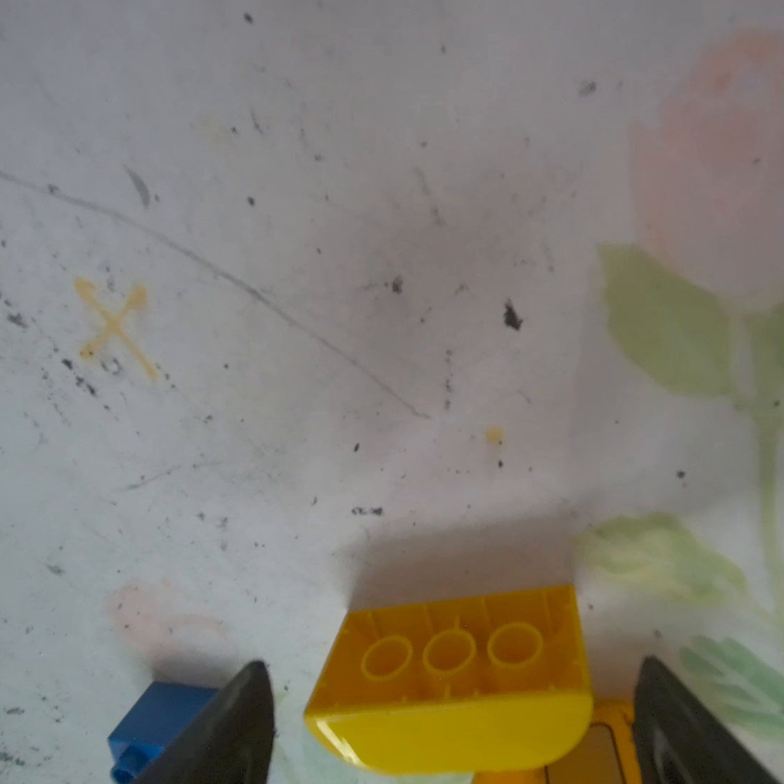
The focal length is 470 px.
Q: whats the distance gripper tips -> the blue lego at (x=163, y=712)
(in metres) Format: JSON
A: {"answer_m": 0.107}
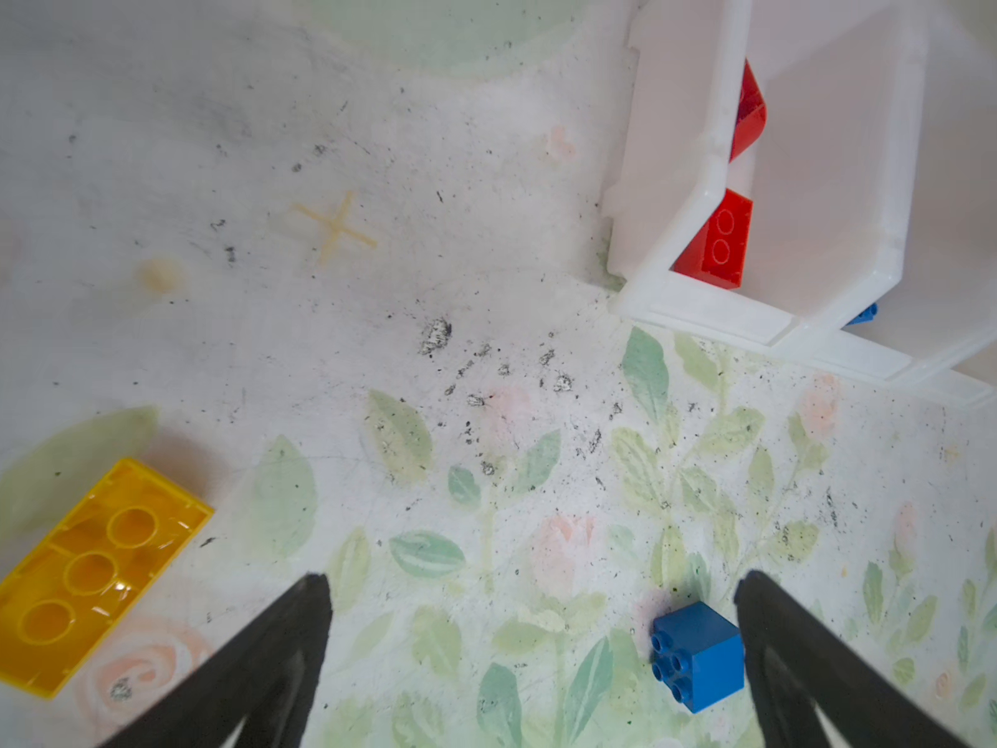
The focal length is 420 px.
Q: whats the distance gripper tips -> the yellow lego at (x=42, y=621)
(in metres) Format: JSON
A: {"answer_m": 0.156}
